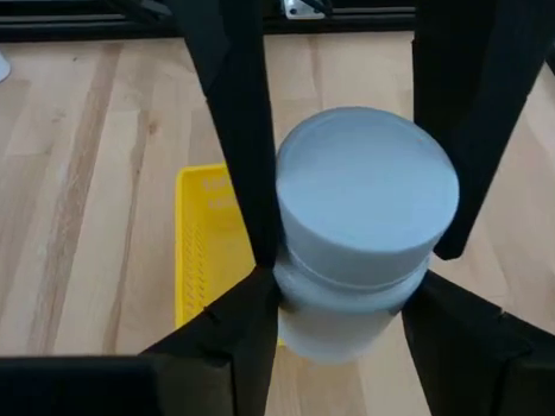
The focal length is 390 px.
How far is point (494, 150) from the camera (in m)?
0.074
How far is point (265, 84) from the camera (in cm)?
6.5
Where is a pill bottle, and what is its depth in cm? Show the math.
Location: (364, 228)
Edge pixels: (283, 233), (441, 236)
Span in pixels = √((441 − 283)² + (236 − 233)²) = 158 px
Physical span ≈ 2.9 cm
Depth = focal length × physical span / span in pixels = 390 × 2.9 / 158 = 7.2 cm
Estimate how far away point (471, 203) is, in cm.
7.7
